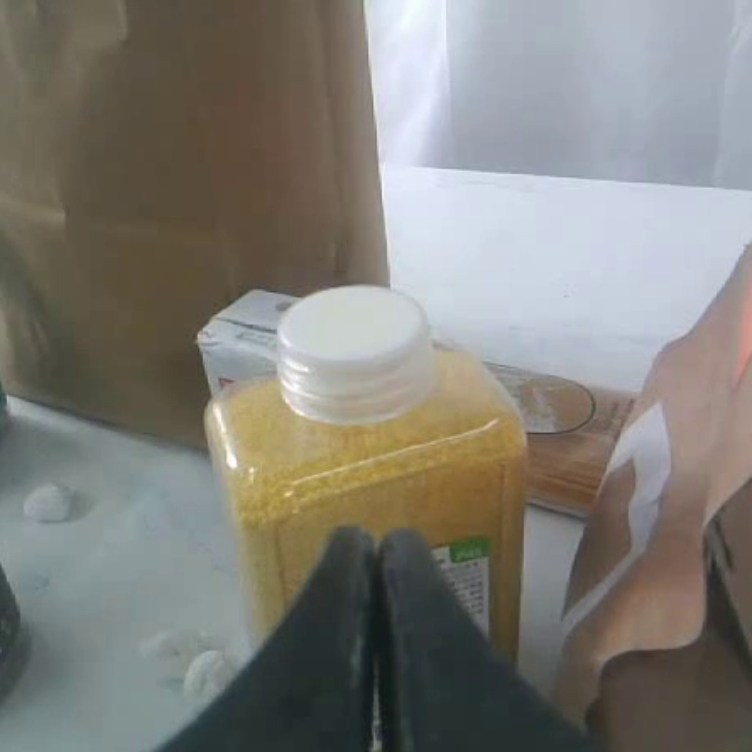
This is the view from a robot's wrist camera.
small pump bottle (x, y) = not in frame
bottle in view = yes
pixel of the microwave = microwave not visible
